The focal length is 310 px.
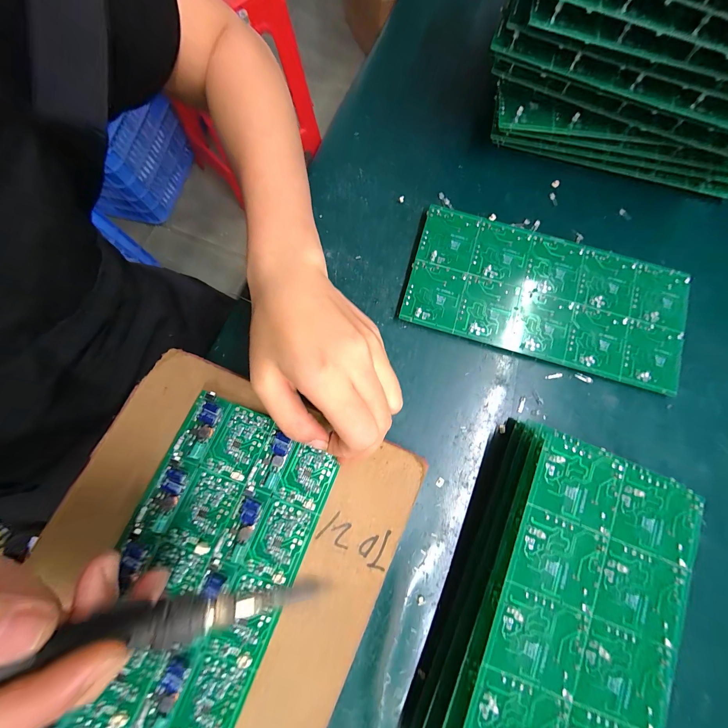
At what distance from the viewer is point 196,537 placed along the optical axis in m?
0.190

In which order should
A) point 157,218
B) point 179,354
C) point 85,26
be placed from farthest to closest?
point 157,218, point 179,354, point 85,26

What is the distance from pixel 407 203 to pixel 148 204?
1.139 metres

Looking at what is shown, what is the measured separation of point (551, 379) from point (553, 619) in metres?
0.158

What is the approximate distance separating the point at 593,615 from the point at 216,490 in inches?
9.38

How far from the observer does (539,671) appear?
17.3 cm

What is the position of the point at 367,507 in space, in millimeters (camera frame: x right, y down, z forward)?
(2, 98, 210)

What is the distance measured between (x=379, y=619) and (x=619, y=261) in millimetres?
335

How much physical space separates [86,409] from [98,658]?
0.792 feet

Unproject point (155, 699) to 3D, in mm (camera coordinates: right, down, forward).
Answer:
(-116, 186, 172)

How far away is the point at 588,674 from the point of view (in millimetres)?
175

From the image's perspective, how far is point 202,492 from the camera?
0.196 m

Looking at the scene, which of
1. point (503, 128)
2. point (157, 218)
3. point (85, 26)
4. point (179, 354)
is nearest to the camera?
point (85, 26)

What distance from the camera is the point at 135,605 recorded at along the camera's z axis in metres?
0.129

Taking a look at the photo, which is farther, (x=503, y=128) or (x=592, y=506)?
(x=503, y=128)

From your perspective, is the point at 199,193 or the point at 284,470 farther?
the point at 199,193

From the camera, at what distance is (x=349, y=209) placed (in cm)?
27.6

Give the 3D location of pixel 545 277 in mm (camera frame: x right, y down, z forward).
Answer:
(151, -72, 257)

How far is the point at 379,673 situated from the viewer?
205mm

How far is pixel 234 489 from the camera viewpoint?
0.199 m

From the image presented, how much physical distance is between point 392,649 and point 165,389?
0.238m

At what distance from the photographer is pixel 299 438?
0.181m

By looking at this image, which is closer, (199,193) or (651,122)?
(651,122)
